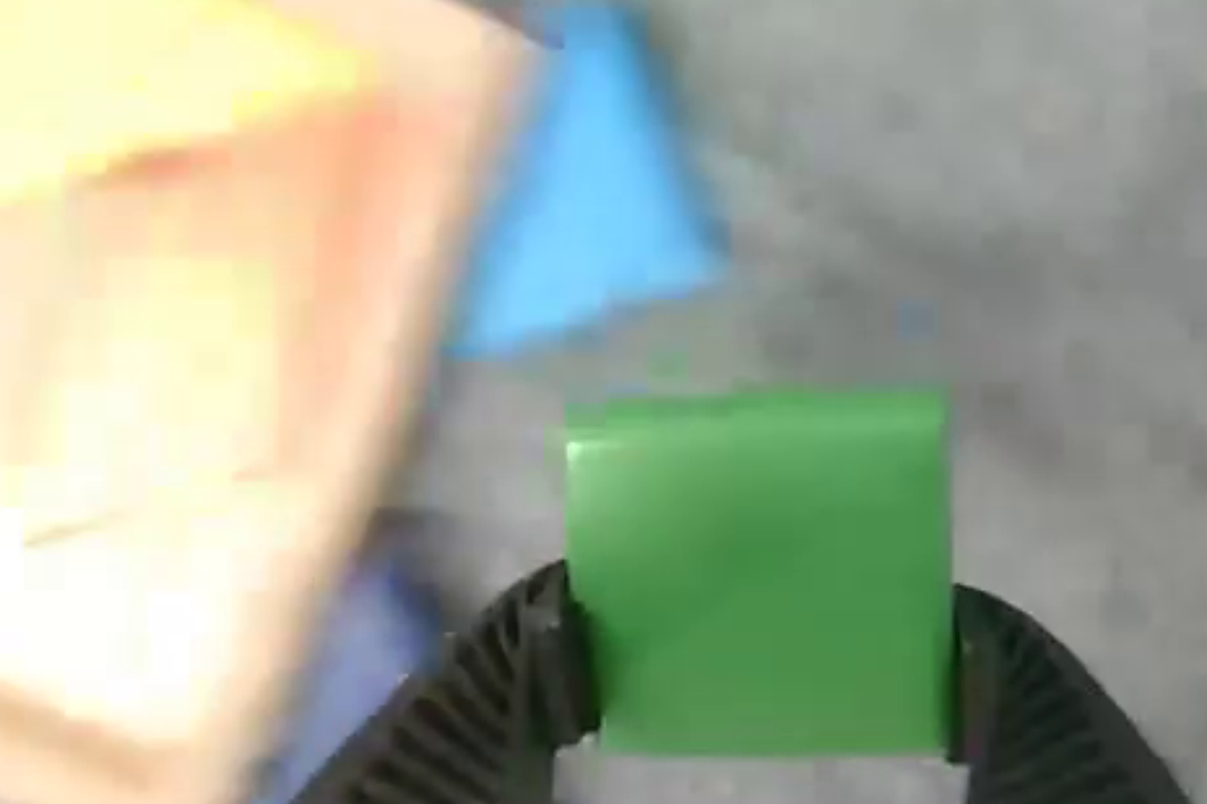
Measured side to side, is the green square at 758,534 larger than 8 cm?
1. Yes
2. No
2.
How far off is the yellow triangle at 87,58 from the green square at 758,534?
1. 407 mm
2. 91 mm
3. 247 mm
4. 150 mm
2.
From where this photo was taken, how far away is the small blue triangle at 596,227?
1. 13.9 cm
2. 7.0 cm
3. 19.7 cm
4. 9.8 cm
1.
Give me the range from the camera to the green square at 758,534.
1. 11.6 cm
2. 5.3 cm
1.
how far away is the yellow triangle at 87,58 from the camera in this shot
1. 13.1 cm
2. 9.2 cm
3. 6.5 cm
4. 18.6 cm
1.
